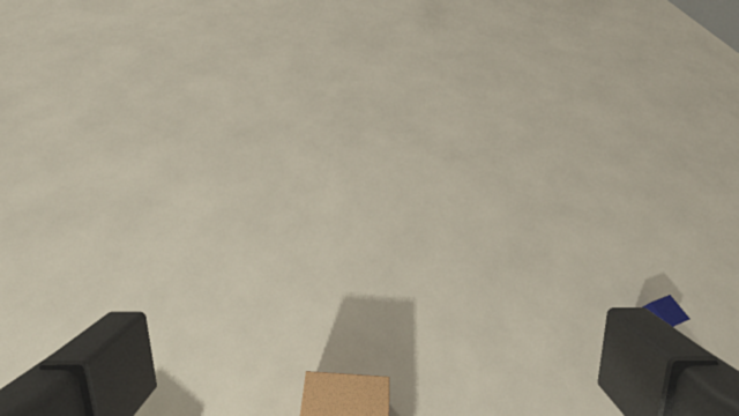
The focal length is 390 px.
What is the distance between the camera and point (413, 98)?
56.8cm

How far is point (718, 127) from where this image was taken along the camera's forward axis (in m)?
0.582

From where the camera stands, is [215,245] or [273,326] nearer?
[273,326]

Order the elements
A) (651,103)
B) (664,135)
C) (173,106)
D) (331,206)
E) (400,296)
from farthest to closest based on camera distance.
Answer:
(651,103) → (664,135) → (173,106) → (331,206) → (400,296)

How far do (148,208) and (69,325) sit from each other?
13.3 centimetres

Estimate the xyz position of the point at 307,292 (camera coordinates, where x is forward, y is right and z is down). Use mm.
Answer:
(382, -61, 84)

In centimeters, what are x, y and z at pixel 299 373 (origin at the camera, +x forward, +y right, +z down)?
(33.8, -6.1, 14.5)

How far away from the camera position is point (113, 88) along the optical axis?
1.751 feet

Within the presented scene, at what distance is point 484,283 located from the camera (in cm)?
40.2

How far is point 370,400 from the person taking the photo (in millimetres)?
272

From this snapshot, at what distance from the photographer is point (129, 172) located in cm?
45.2

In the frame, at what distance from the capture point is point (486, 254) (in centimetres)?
42.3

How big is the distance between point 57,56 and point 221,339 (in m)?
0.516

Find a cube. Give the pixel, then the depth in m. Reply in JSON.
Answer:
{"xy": [667, 310], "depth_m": 0.371}

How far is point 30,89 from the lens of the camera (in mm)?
520

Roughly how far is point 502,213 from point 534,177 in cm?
7.9

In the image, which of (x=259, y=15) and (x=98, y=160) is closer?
(x=98, y=160)

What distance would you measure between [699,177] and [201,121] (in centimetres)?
66.5
